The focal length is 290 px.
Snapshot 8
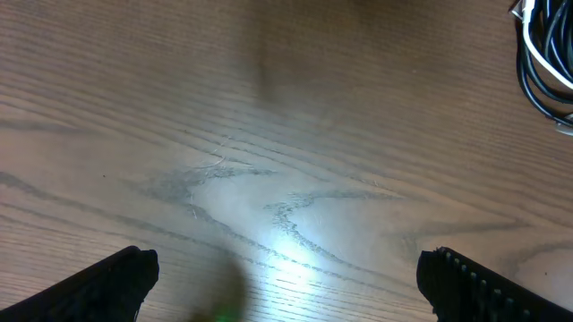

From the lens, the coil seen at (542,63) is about 7.9 inches away.
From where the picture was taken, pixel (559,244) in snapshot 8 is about 9.8 inches away.
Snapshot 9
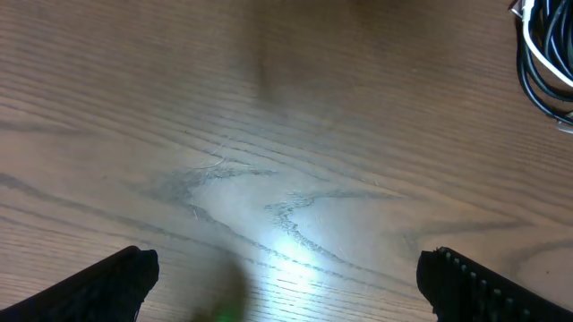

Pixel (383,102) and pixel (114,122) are 8.2 inches apart.
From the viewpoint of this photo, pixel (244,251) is 10.0 inches away.
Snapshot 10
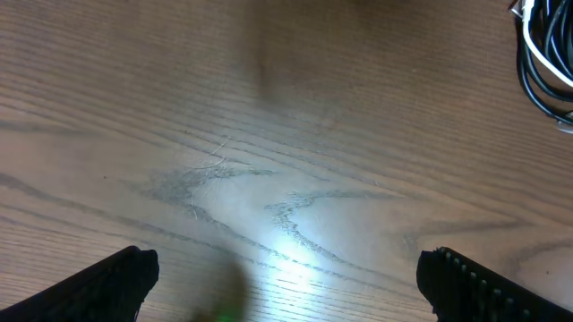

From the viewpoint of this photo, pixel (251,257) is 10.1 inches away.
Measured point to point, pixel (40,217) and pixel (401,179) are 12.1 inches apart.
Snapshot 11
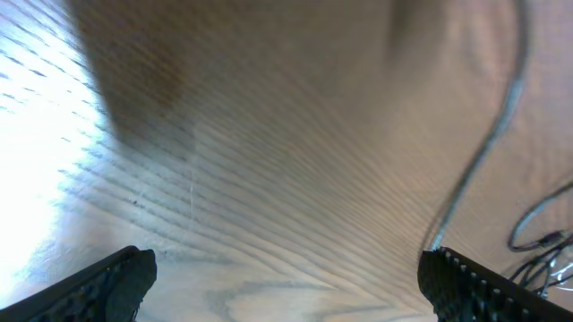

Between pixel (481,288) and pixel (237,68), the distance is 4.3 inches.
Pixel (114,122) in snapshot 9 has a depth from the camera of 8.9 inches.
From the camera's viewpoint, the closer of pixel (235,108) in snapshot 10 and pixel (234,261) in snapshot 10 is pixel (235,108) in snapshot 10.
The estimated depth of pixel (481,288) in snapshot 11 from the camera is 2.7 inches.
